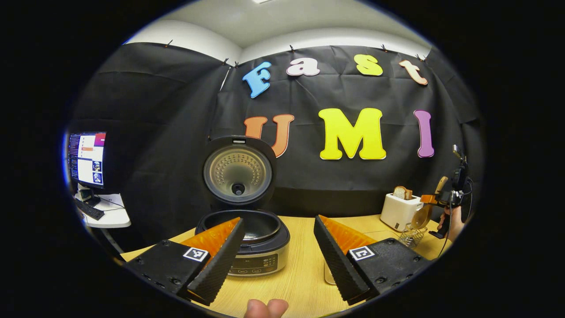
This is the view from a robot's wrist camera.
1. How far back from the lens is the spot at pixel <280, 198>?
About 68.4 cm.
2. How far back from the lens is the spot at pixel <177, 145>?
About 61.1 cm.
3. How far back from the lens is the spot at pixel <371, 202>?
About 56.9 cm.
